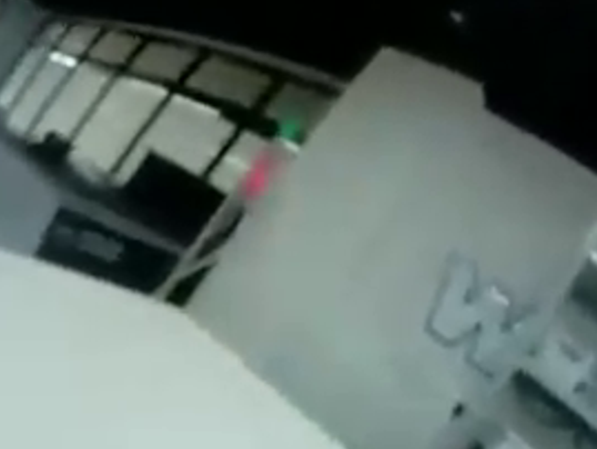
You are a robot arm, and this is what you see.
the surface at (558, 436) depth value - 1.88 m.
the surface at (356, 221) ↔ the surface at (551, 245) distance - 1.12 m.
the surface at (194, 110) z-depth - 4.04 m.
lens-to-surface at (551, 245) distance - 2.31 m.
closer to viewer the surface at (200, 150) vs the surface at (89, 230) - The surface at (89, 230).
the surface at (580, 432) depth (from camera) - 1.84 m.
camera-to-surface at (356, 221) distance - 2.73 m.
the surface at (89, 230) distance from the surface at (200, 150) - 1.81 m.
